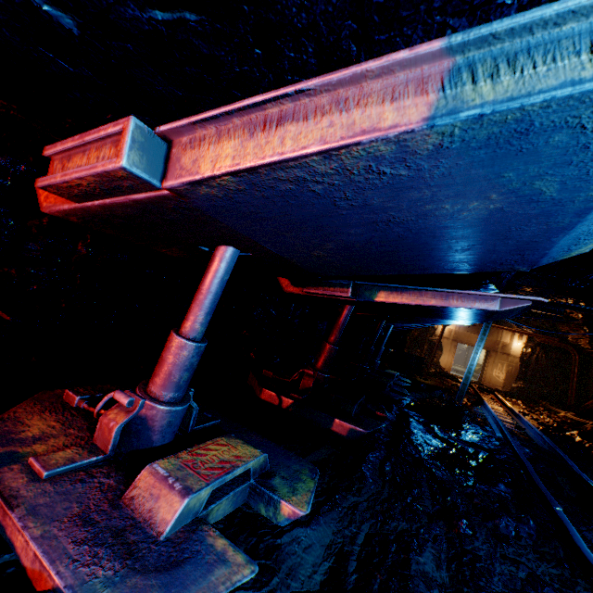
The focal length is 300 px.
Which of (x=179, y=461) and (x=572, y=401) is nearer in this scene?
(x=179, y=461)

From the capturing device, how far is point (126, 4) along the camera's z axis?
32.3 inches

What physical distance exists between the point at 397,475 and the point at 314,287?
232 cm

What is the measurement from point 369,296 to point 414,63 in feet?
10.1

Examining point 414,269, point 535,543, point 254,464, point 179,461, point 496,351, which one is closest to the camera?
point 179,461

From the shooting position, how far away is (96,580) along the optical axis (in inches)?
44.5

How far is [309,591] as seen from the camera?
1.52 m

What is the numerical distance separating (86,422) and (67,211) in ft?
4.87

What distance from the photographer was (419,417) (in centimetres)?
592

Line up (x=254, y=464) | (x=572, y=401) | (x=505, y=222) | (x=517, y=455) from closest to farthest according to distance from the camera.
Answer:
1. (x=505, y=222)
2. (x=254, y=464)
3. (x=517, y=455)
4. (x=572, y=401)

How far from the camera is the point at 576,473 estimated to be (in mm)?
4602

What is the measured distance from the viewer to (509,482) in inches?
150

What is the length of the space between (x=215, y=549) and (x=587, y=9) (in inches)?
86.5

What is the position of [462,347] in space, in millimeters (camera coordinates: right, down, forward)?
(26995, 8347, 48125)

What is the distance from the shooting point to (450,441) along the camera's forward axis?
15.9ft

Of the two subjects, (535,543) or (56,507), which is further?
(535,543)

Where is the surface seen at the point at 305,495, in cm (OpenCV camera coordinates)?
(6, 135, 201)

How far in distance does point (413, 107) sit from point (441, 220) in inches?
25.6

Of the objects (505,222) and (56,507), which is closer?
(505,222)

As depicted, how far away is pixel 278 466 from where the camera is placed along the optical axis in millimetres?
2270

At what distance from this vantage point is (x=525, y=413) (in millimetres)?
10500

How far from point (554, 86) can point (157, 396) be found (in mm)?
2348

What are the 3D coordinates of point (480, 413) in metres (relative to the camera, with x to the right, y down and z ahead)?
(5.30, 3.38, 8.54)
